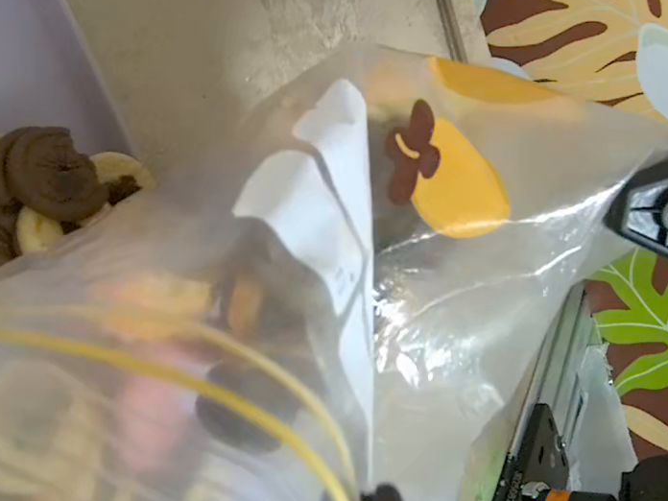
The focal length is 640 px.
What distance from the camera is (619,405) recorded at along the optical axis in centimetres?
76.1

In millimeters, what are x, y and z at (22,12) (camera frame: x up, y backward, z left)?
(74, -210, 103)

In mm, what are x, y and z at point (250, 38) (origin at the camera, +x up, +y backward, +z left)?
(98, -308, 41)

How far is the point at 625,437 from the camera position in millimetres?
762

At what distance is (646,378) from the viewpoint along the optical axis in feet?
2.401

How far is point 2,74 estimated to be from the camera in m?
0.204

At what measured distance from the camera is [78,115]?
22.4 cm

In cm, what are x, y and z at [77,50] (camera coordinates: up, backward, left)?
(6.5, -21.7, 8.7)

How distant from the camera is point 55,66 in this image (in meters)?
0.218

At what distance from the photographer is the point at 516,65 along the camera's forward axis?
64.1cm

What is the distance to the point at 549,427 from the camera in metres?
0.552

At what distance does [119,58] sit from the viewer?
24.6 cm
